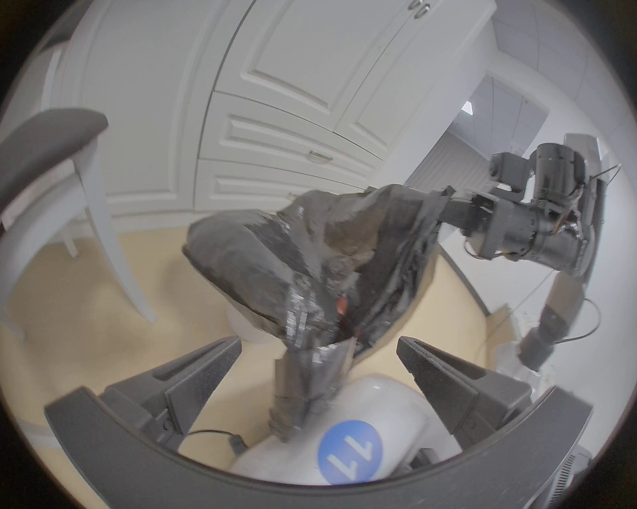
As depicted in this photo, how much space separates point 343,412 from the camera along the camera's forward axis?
0.182 meters

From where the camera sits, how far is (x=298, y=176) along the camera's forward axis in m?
0.610

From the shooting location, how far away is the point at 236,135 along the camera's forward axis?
37.8cm

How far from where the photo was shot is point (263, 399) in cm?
31.9

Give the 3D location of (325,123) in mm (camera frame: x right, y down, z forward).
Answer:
(24, -432, 480)

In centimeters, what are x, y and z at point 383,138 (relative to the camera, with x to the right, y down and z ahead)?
(28.6, -51.7, 64.5)

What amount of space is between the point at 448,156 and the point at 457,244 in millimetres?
4846

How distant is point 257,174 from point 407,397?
702 millimetres

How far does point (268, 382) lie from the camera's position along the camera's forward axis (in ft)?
1.158

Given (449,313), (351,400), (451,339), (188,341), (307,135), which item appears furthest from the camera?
(449,313)

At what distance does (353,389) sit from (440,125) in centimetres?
261.7

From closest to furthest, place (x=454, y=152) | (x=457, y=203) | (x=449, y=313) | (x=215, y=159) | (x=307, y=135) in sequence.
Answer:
(x=457, y=203) → (x=215, y=159) → (x=307, y=135) → (x=449, y=313) → (x=454, y=152)

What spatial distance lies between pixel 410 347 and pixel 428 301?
117.0 cm

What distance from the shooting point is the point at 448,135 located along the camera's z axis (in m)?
4.037

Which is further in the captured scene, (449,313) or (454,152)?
(454,152)

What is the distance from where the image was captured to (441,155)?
14.641 ft

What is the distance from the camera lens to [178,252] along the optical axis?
44.7cm

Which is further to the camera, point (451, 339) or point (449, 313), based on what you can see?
point (449, 313)

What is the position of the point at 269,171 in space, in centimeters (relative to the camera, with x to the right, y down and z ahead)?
(-16.4, -28.1, 53.3)

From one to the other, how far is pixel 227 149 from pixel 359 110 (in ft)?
1.515

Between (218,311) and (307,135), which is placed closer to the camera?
(218,311)

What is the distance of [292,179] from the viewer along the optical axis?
612 mm

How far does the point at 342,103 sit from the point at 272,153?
0.282 meters
